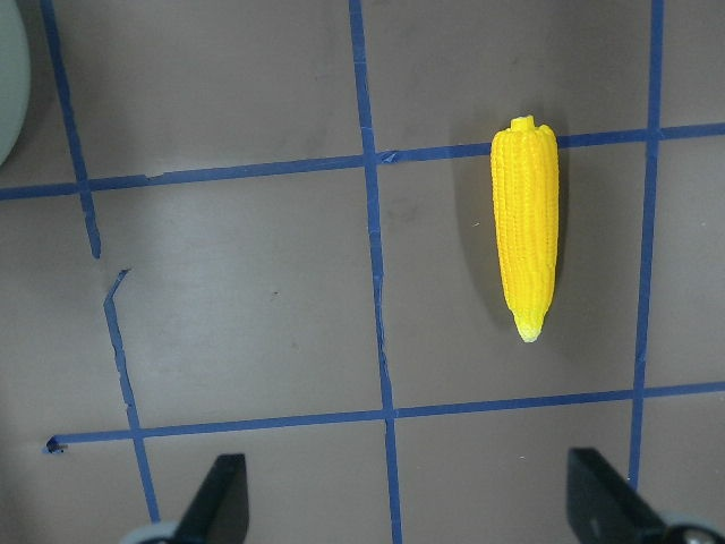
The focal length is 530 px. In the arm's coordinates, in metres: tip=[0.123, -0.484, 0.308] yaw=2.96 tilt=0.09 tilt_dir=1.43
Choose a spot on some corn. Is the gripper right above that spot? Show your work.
Corn: pixel (525, 161)
Where the gripper would land: (379, 271)
Gap right in the picture ≈ 0.110 m
Gap up in the picture ≈ 0.091 m
Picture right, in the arm's axes = (cos(yaw), sin(yaw)) = (cos(2.96), sin(2.96)) = (-0.984, 0.181)
Picture up, in the arm's axes = (-sin(yaw), cos(yaw)) = (-0.181, -0.984)
Move = gap right × picture right + gap up × picture up = 0.110 × (-0.984, 0.181) + 0.091 × (-0.181, -0.984) = (-0.125, -0.070) m
Goal = tip + move = (0.123, -0.484) + (-0.125, -0.070) = (-0.002, -0.554) m
Distance to move = √((-0.125)² + (-0.070)²) = 0.143 m
Lined up (within 0.02 m)? 0.143 ≥ 0.02, so no
